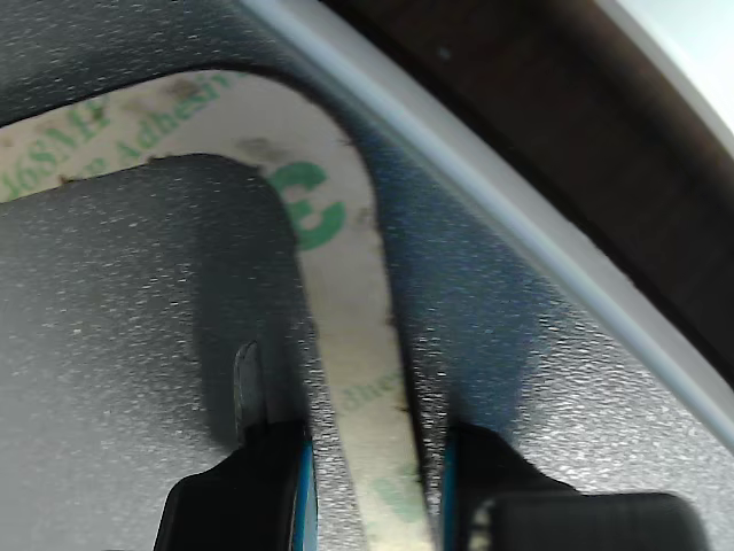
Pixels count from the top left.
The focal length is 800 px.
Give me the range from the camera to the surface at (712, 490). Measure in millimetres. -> About 130mm.
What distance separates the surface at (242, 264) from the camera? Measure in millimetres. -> About 110mm.
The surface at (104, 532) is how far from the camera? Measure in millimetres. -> About 136mm.
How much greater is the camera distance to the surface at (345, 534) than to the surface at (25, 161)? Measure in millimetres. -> About 30mm.
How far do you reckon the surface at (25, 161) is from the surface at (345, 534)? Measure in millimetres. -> About 82mm.
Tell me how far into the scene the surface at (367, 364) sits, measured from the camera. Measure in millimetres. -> About 116mm.
